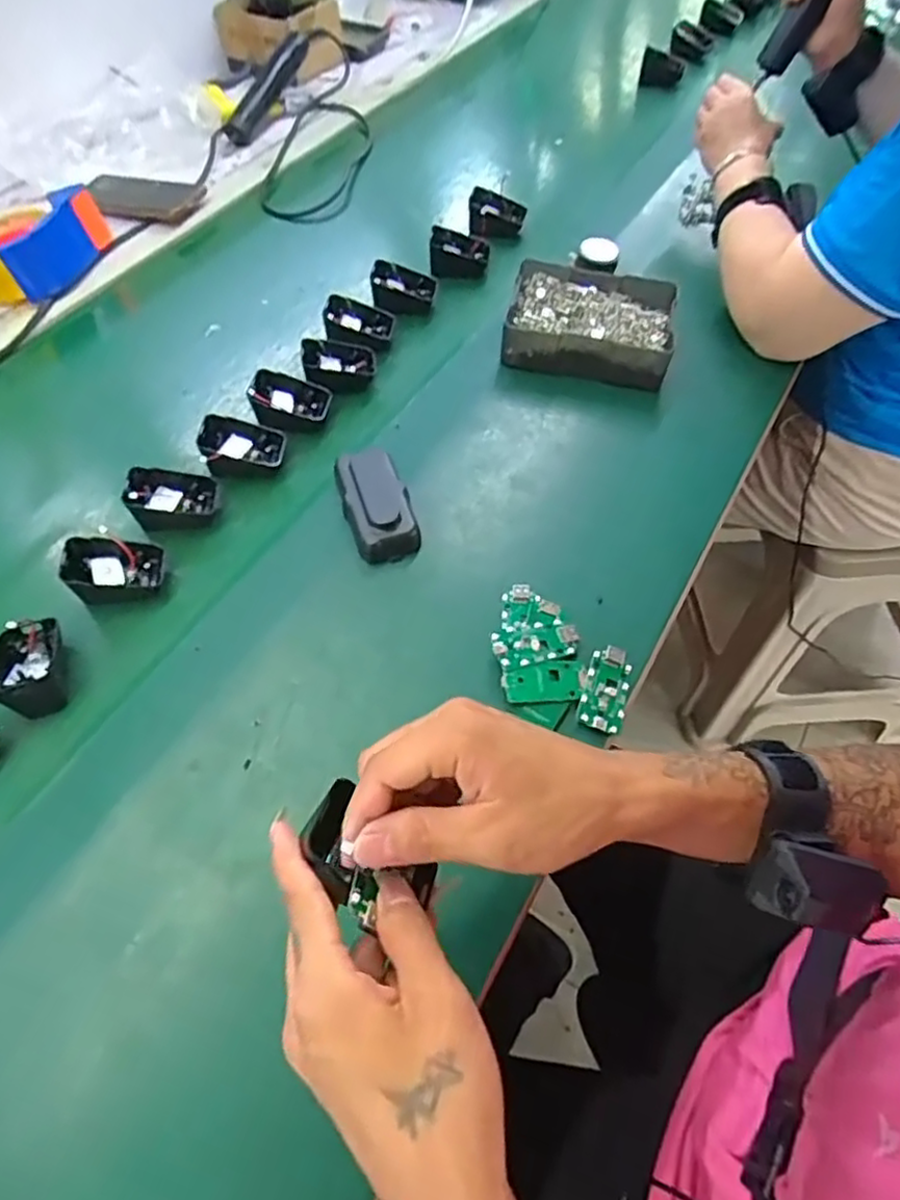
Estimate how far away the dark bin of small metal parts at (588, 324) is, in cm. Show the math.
Endpoints: (507, 310), (674, 339)
Physical size ≈ 16.8 cm
Apparent size = √((674 - 507)² + (339 - 310)²) = 169 px
Focal length ≈ 690 px
Depth = focal length · physical size / apparent size = 690 · 16.8 / 169 = 68.6 cm
